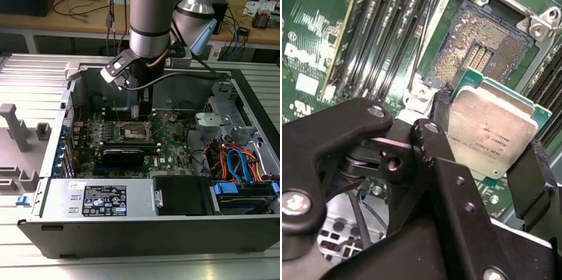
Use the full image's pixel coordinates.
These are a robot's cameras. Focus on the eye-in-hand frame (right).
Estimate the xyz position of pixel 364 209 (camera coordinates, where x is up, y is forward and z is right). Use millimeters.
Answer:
(-66, 296, -53)

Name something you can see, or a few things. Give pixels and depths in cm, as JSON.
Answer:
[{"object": "cpu", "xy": [497, 124], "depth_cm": 14.0}]

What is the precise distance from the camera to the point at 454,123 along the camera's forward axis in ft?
0.466

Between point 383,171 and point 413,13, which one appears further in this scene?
point 413,13

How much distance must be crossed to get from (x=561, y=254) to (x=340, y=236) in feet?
0.828

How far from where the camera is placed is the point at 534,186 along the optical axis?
12.7 cm

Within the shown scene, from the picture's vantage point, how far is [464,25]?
0.189 m

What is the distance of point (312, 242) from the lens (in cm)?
6.6

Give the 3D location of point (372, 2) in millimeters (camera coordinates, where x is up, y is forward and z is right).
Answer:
(80, 186, -29)

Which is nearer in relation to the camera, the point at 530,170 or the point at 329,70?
the point at 530,170

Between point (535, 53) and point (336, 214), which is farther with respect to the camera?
point (336, 214)

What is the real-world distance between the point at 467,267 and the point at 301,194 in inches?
1.49

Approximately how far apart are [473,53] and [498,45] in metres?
0.017

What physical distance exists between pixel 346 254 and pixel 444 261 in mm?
245

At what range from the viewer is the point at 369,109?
0.360 ft

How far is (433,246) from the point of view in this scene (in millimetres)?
72

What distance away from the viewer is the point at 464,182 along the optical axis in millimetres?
87

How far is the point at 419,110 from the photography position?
0.211 m
